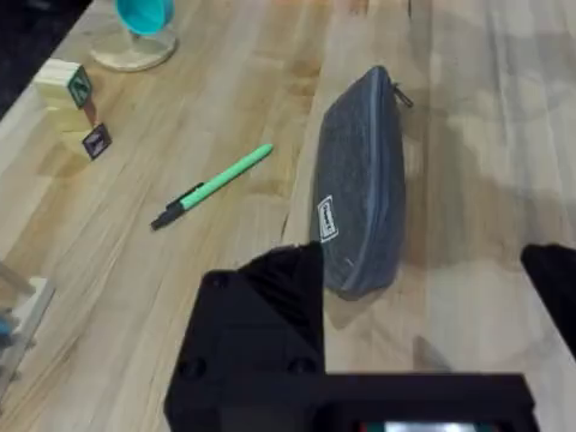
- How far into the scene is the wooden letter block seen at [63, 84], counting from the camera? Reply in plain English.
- In camera coordinates, the wooden letter block seen at [63, 84] has a depth of 37.1 cm.
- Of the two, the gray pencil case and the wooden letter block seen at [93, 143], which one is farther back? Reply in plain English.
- Between the gray pencil case and the wooden letter block seen at [93, 143], the greater distance from the camera belongs to the wooden letter block.
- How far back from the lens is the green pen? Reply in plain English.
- The image puts the green pen at a depth of 40.5 cm.
